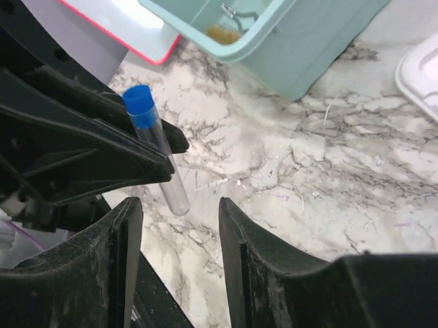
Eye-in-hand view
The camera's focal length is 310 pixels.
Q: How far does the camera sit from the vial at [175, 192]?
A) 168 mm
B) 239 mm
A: A)
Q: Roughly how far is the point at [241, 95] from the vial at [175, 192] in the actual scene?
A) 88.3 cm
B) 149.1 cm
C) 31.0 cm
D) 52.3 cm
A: C)
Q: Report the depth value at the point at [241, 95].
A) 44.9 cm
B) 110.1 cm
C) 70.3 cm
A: A)
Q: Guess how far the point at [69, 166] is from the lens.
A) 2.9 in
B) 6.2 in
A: B)
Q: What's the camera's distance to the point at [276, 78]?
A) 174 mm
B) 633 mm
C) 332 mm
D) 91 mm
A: C)
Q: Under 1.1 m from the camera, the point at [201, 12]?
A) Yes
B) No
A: A)
